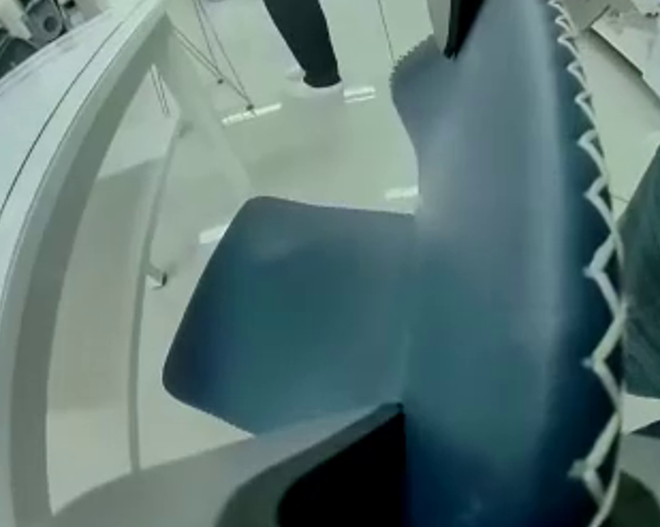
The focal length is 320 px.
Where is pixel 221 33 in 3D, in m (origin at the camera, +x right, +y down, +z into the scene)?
(-0.893, -1.652, 2.122)

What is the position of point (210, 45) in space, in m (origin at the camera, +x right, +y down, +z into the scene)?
(-0.915, -1.481, 2.046)

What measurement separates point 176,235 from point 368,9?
1.883 m

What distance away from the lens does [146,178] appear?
527mm

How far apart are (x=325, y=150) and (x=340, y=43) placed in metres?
0.904

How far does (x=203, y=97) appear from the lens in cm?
58.4

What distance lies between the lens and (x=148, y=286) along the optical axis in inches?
46.30

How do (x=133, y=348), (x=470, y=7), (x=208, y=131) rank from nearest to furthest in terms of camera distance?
(x=470, y=7)
(x=133, y=348)
(x=208, y=131)

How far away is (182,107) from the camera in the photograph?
57.5cm

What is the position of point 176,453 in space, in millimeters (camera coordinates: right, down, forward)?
(-477, 551, 900)

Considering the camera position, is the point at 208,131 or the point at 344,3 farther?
the point at 344,3

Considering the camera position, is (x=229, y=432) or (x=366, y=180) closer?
(x=229, y=432)

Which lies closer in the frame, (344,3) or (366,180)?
(366,180)

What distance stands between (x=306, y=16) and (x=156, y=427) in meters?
1.624

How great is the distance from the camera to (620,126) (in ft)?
3.157

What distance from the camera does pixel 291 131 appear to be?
136.6 centimetres

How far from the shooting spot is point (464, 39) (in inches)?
6.78

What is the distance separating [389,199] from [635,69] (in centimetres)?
165.7

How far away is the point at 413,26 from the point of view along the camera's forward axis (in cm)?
162.8

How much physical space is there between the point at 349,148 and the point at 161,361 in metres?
1.003

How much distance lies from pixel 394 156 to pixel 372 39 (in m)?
0.991

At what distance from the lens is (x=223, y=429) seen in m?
0.896

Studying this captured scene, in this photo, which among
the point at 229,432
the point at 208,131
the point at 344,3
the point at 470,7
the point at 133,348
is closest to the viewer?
the point at 470,7
